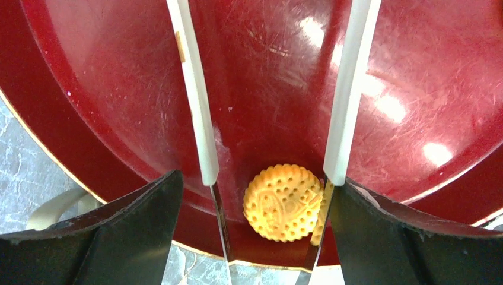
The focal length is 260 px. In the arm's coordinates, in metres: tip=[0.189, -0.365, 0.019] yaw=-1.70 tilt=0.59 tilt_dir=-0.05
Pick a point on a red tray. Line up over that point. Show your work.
Red tray: at (91, 79)
Going straight down, the gripper lands at: (252, 175)
Offset right in the picture ≈ -0.088 m
Offset up in the picture ≈ 0.054 m
Picture right, in the arm's axes = (cos(yaw), sin(yaw)) = (cos(-1.70), sin(-1.70)) = (-0.129, -0.992)
Picture up, in the arm's axes = (-sin(yaw), cos(yaw)) = (0.992, -0.129)
Move = offset right * picture right + offset up * picture up = -0.088 * (-0.129, -0.992) + 0.054 * (0.992, -0.129) = (0.065, 0.080) m
Goal = tip + move = (0.189, -0.365) + (0.065, 0.080) = (0.254, -0.285) m
Length of the move = sqrt(0.065^2 + 0.080^2) = 0.103 m
Lined up already (within 0.02 m)? 0.103 >= 0.02, so no
